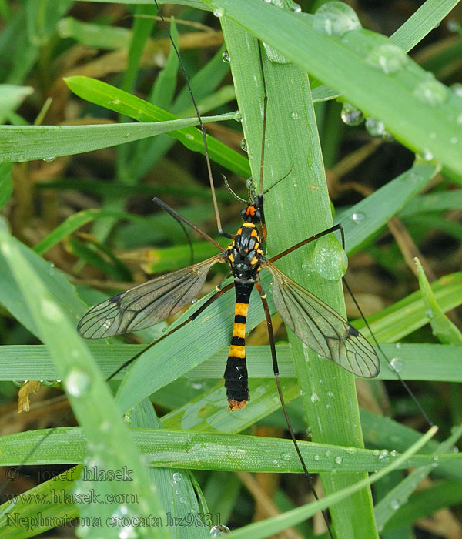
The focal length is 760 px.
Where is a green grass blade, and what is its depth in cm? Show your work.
Location: (158, 115)
Edges: (67, 78), (247, 165)
Size in the image = √((247 − 67)² + (165 − 78)²) = 200 px
True size ≈ 1.6 cm
Distance from the camera = focal length × true size / size in the image = 760 × 1.6 / 200 = 6.1 cm
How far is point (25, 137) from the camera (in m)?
0.057
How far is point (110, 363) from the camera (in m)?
0.061
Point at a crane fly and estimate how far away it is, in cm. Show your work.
Location: (244, 282)
Edges: (96, 305), (366, 339)
Size in the image = √((366 − 96)² + (339 − 305)²) = 272 px
True size ≈ 2.2 cm
Distance from the camera = focal length × true size / size in the image = 760 × 2.2 / 272 = 6.1 cm
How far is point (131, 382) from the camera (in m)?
0.055
